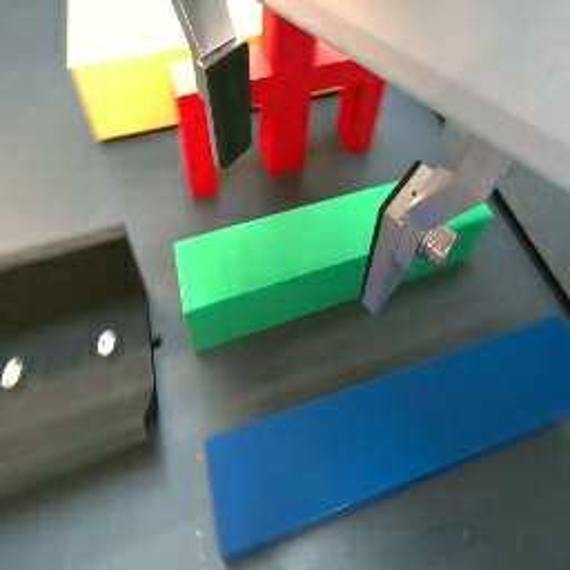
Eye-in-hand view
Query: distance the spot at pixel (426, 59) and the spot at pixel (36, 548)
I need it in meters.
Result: 0.216
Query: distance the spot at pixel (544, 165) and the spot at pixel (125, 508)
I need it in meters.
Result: 0.196
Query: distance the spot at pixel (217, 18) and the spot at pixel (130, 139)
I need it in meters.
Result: 0.189
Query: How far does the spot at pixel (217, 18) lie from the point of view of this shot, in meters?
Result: 0.133
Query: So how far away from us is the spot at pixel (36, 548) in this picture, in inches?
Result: 6.5
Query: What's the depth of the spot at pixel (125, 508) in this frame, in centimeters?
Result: 17.4
